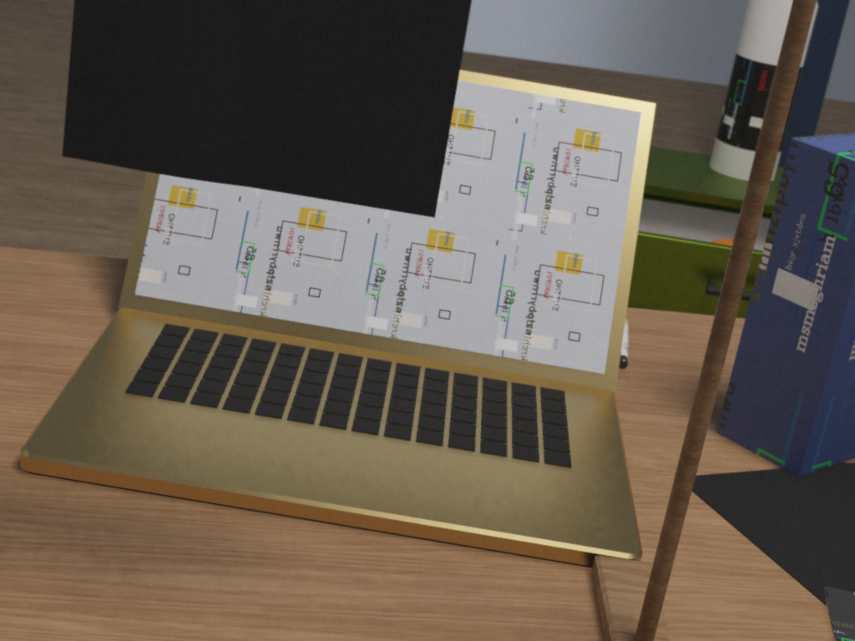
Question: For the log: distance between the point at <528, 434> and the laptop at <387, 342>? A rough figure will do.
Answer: 5 inches.

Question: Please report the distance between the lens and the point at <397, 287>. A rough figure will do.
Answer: 39 inches.

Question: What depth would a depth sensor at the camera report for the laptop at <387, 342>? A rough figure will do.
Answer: 39 inches.

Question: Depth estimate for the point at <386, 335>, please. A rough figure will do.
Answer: 39 inches.

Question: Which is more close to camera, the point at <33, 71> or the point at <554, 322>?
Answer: The point at <554, 322>.

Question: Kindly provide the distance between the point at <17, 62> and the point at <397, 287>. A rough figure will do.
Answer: 132 inches.

